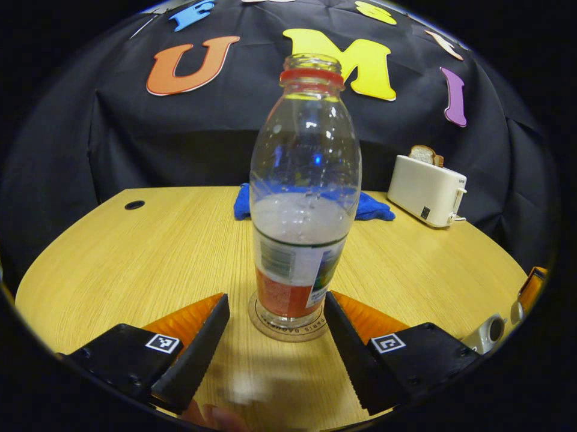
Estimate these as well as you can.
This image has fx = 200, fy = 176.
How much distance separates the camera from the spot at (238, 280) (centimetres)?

20.0 centimeters.

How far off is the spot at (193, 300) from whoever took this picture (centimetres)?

16.1 centimeters.

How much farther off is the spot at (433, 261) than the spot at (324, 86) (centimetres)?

17.3 centimeters.

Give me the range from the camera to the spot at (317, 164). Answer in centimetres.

8.1 centimeters.

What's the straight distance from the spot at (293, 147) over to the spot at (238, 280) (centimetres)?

17.7 centimeters.

